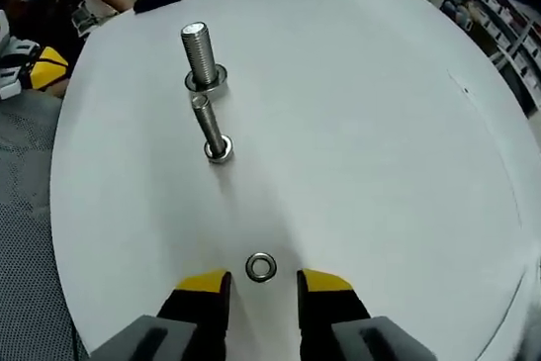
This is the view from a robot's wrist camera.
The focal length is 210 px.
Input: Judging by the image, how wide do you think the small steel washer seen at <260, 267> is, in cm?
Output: 1.9 cm
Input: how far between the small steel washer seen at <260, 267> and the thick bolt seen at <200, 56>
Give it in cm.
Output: 14.6 cm or so.
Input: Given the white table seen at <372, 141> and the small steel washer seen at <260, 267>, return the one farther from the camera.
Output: That's the white table.
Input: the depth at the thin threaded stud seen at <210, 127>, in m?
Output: Estimated at 0.106 m.
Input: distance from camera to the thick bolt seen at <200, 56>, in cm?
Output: The thick bolt seen at <200, 56> sits about 12.6 cm away.
